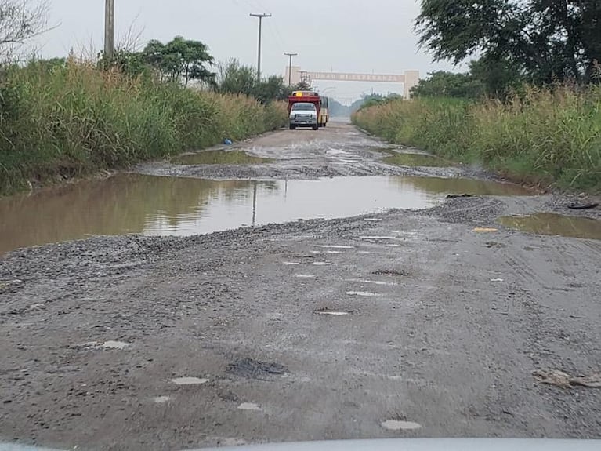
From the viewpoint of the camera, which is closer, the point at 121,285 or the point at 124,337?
the point at 124,337

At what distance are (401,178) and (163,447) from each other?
1235 centimetres

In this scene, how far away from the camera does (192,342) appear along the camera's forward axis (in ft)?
13.3

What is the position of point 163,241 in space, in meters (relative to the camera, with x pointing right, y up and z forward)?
(-1.33, -0.16, 7.19)

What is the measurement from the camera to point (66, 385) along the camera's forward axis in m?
3.43

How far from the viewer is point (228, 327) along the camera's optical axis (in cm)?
436

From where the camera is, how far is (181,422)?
306 cm

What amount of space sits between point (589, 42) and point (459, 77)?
33.2 m

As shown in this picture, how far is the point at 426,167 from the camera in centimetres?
1750

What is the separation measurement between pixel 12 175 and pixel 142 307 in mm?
6642

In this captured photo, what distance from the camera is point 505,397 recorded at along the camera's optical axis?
3.42m

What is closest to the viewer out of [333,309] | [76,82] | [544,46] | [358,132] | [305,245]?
[333,309]

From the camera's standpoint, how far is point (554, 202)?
10883mm

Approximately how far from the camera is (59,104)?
12828 millimetres

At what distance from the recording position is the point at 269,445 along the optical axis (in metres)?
2.13

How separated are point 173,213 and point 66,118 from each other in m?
4.48

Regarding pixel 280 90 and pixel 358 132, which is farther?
pixel 280 90

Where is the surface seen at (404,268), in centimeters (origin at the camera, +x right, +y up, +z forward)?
(86, -36, 609)

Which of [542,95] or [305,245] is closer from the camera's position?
[305,245]

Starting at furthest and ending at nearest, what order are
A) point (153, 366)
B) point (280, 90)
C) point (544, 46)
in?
1. point (280, 90)
2. point (544, 46)
3. point (153, 366)

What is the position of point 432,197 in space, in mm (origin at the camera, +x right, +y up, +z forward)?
(2113, 450, 11781)

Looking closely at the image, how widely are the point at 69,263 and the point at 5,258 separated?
678mm

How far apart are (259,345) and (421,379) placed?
36.6 inches
